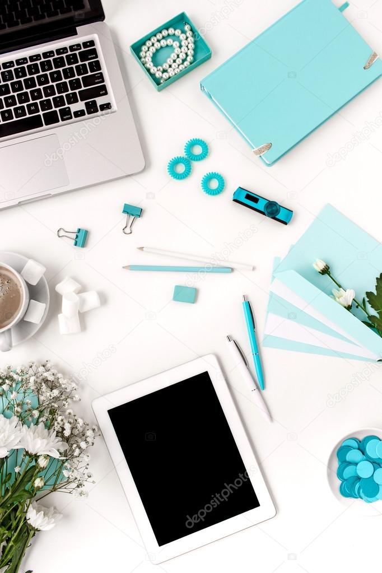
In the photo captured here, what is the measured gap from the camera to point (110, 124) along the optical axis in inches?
36.4

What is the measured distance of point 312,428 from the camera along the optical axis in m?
0.94

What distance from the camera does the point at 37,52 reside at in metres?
0.91

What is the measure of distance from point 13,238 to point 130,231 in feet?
0.83

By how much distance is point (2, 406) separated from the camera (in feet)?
3.00

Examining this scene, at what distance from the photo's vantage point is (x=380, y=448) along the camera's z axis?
0.88m

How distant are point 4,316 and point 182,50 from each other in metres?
0.66

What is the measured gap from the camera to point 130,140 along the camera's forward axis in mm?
931

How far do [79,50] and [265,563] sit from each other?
3.68ft

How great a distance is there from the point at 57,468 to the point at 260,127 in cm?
81

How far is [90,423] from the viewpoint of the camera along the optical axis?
938 millimetres

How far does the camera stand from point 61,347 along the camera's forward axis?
3.13ft

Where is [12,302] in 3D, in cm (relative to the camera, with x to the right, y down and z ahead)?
(-35, 3, 88)

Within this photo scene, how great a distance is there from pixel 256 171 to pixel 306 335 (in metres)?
0.37

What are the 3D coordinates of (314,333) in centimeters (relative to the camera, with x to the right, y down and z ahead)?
(26, 10, 95)

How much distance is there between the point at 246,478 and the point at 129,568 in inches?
12.1

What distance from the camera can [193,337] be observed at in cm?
95

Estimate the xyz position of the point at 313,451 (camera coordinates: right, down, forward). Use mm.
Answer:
(256, 345, 939)
